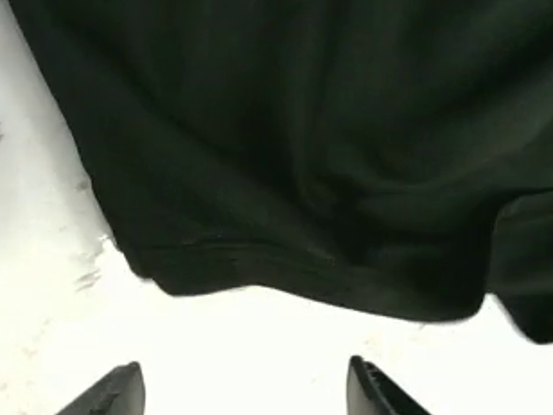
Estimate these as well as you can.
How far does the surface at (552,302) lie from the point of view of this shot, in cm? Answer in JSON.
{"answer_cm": 27.5}
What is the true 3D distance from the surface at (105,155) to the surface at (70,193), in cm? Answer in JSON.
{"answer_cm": 1.6}
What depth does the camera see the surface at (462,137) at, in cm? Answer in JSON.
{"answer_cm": 21.4}
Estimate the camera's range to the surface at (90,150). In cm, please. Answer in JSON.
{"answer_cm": 17.6}
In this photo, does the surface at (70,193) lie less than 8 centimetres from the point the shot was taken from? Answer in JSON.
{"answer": false}
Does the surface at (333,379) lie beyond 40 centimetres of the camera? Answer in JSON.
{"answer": false}
